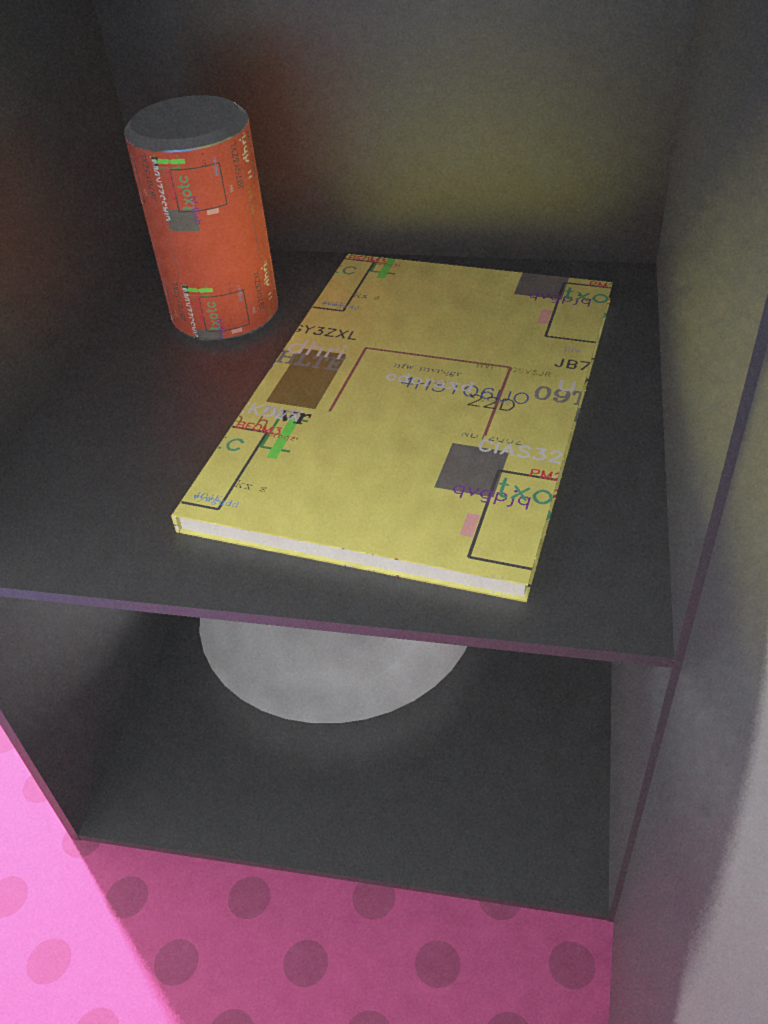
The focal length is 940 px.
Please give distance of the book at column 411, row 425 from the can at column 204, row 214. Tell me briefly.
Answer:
Just about 16.1 centimeters.
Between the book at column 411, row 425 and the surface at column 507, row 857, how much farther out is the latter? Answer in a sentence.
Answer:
The surface at column 507, row 857 is farther by 10.7 centimeters.
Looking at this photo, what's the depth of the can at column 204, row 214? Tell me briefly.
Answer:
Looks like 50.0 centimeters.
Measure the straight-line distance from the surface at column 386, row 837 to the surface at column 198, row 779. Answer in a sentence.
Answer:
I'd say 13.5 centimeters.
